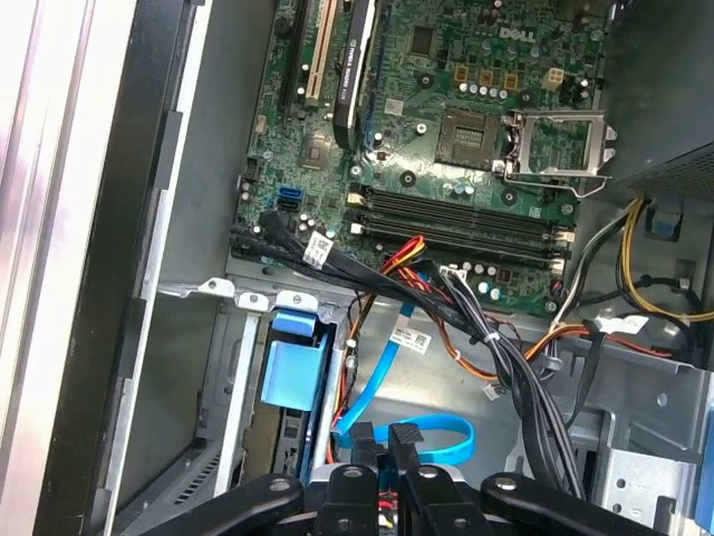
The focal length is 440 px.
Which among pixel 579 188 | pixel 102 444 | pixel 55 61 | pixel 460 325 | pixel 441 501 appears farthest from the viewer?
pixel 55 61

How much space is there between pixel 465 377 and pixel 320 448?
0.174 m

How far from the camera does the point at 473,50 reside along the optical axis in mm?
326

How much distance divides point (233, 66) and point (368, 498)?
258 millimetres

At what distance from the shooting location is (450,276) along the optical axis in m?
0.293

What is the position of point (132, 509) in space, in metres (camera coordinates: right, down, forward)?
(-0.108, 0.115, 0.213)

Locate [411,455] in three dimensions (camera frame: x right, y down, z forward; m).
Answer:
(0.017, 0.055, 0.134)

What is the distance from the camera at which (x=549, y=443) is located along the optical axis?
22.1 centimetres

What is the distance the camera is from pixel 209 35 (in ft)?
0.736

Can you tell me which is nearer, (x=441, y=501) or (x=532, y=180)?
(x=441, y=501)

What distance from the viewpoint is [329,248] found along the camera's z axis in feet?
0.810

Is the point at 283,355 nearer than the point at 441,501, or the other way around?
the point at 441,501

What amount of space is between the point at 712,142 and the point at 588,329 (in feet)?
0.420

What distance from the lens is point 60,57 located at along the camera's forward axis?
0.351 metres

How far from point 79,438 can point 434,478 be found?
0.452 feet

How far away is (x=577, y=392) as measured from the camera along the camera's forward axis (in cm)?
24.6

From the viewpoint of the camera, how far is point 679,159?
0.233 m

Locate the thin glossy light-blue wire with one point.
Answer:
[462, 449]
